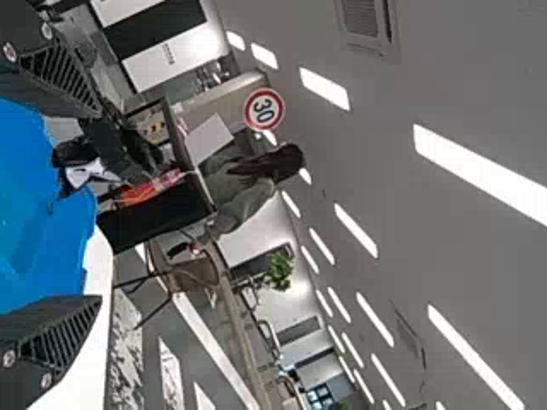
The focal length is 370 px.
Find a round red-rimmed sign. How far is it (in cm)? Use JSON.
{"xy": [265, 108], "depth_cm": 387.1}
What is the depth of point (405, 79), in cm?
289.2
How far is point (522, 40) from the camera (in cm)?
189.9
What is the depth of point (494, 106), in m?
2.228
